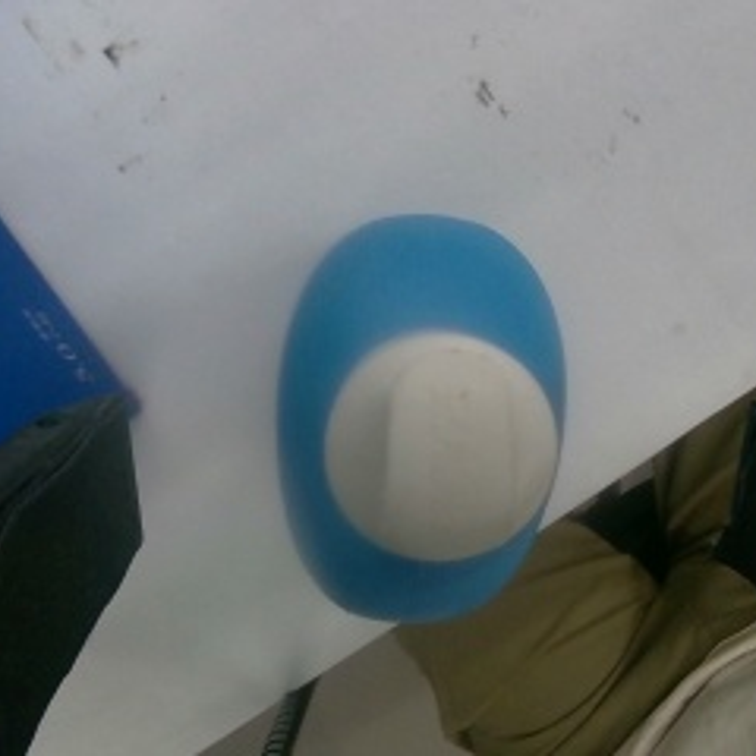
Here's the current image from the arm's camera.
For the white cap at (442, 448), the width is 1.3 in.
